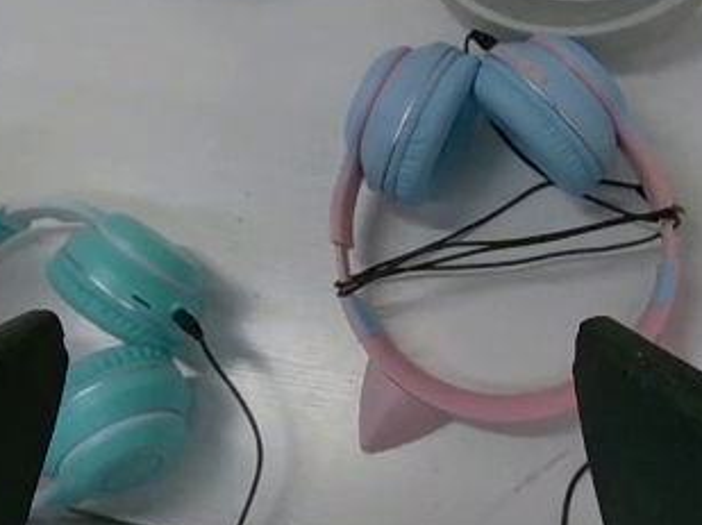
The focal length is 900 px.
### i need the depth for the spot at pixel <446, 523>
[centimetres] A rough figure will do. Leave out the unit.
46

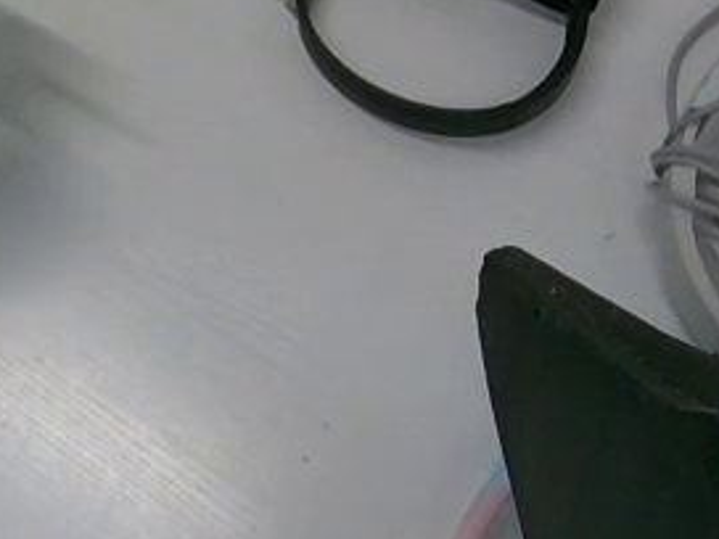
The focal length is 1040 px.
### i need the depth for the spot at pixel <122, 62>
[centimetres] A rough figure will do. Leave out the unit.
53

